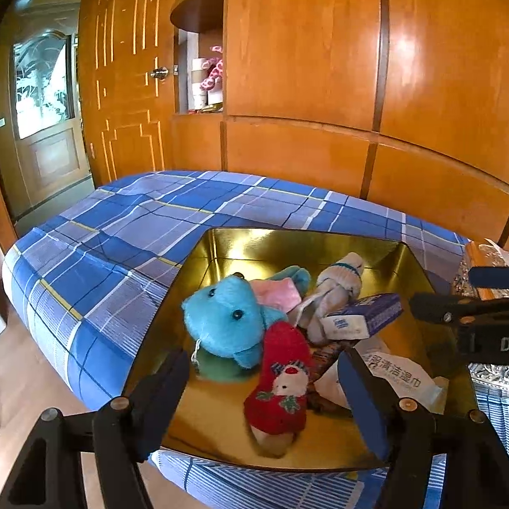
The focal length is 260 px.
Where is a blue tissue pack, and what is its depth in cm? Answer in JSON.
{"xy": [365, 317], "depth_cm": 21.1}
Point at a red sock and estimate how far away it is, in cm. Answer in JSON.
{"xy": [275, 409], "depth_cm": 16.7}
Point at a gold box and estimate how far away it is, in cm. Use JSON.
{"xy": [209, 428], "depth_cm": 19.2}
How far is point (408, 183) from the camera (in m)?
0.492
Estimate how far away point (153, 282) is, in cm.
32.4
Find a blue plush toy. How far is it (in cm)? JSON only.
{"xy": [226, 319], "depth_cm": 20.9}
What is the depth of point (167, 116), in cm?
105.1
